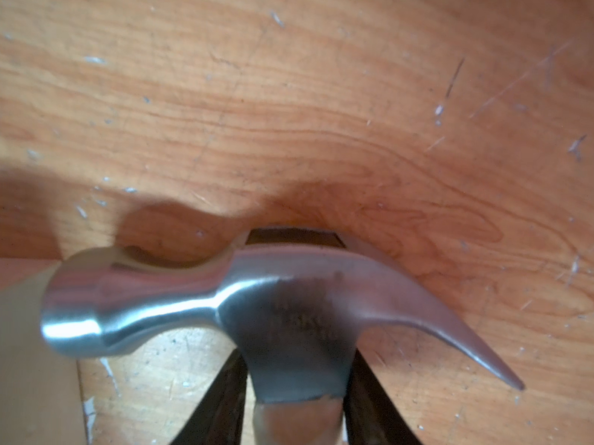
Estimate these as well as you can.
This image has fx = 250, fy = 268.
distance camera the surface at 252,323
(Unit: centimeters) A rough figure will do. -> 7
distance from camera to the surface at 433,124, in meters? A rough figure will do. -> 0.09
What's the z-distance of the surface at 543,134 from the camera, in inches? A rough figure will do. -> 3
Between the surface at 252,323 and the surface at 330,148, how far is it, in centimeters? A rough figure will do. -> 6
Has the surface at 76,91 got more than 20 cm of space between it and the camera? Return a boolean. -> false
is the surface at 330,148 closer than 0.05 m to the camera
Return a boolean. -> false
